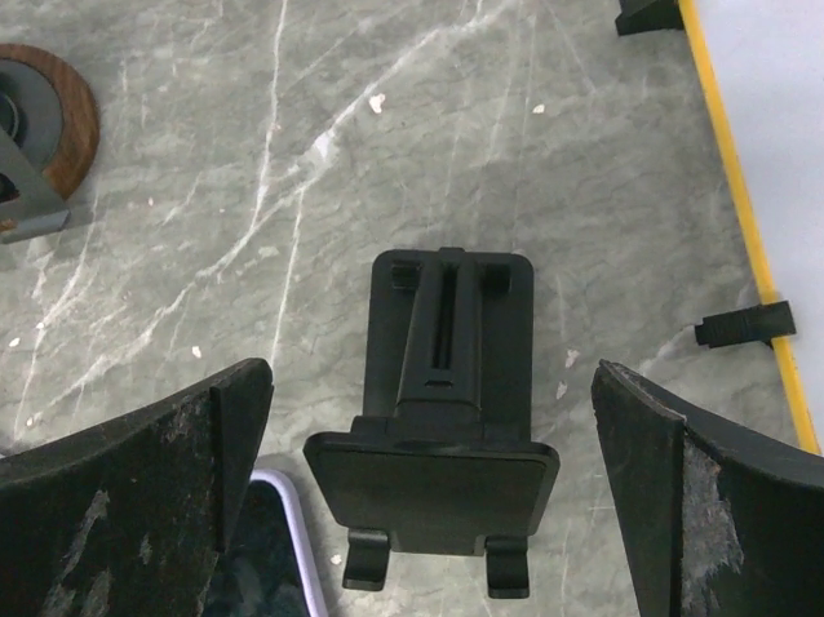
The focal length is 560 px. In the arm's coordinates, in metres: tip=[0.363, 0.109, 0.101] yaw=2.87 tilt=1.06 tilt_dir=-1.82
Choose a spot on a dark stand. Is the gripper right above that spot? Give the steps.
Dark stand: at (435, 476)
Where the gripper would land: (436, 382)
Gap right in the image ~ 0.000 m
Gap up in the image ~ -0.027 m
Image right, in the arm's axes = (cos(yaw), sin(yaw)) = (cos(2.87), sin(2.87)) = (-0.963, 0.268)
Image up, in the arm's axes = (-sin(yaw), cos(yaw)) = (-0.268, -0.963)
Move = gap right * image right + gap up * image up = 0.000 * (-0.963, 0.268) + (-0.027) * (-0.268, -0.963) = (0.007, 0.026) m
Target = tip + move = (0.363, 0.109) + (0.007, 0.026) = (0.370, 0.135) m
Length of the move = sqrt(0.007**2 + 0.026**2) = 0.027 m
Lined up (within 0.02 m)? 0.027 >= 0.02, so no
